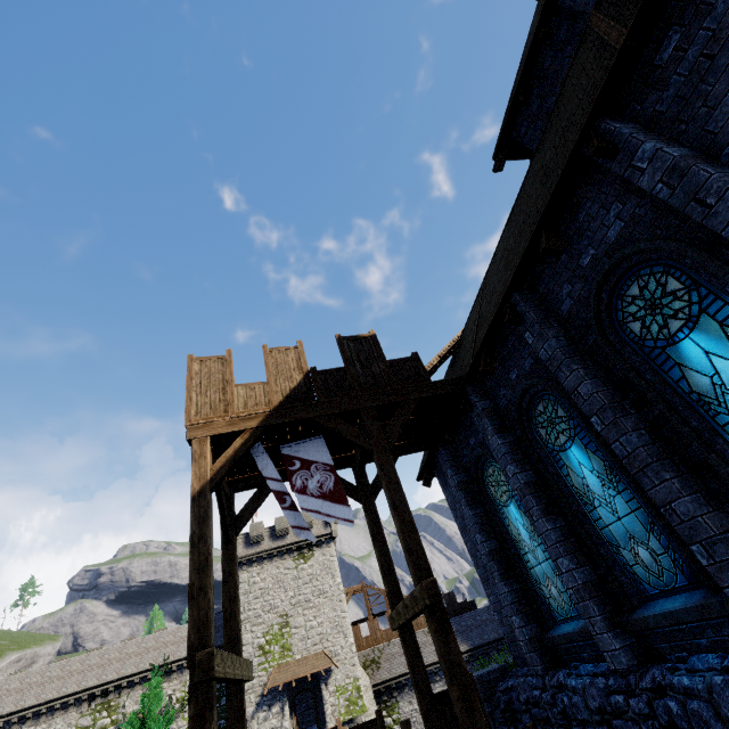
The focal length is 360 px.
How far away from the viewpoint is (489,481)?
10008 mm

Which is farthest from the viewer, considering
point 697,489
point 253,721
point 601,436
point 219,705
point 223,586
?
point 219,705

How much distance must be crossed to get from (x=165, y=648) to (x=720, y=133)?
46.8 metres

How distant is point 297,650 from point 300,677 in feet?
6.59

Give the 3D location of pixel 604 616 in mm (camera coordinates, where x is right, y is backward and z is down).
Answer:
(4155, -6316, 4372)

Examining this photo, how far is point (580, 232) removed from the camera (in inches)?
237

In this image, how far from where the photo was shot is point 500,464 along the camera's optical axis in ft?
27.8

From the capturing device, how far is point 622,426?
5.32 metres

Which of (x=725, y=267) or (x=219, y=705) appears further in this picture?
(x=219, y=705)

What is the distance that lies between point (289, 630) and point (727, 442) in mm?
38674

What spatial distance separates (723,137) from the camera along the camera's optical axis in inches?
160

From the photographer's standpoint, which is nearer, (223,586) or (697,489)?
(697,489)

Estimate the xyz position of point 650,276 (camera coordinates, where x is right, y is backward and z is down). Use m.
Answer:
(4.02, -5.11, -1.24)

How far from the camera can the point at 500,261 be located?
921 centimetres

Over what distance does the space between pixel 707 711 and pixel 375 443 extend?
6070mm

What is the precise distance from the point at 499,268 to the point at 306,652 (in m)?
37.3

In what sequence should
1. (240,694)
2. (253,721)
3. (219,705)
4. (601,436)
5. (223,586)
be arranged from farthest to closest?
(219,705)
(253,721)
(223,586)
(240,694)
(601,436)

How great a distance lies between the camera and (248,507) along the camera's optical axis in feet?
32.8

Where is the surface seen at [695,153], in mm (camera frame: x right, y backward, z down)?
(3887, -4281, -2482)

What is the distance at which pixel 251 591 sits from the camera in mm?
34938

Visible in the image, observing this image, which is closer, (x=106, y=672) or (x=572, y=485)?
(x=572, y=485)

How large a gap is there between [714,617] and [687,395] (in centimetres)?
289

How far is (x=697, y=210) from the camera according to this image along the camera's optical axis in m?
4.04
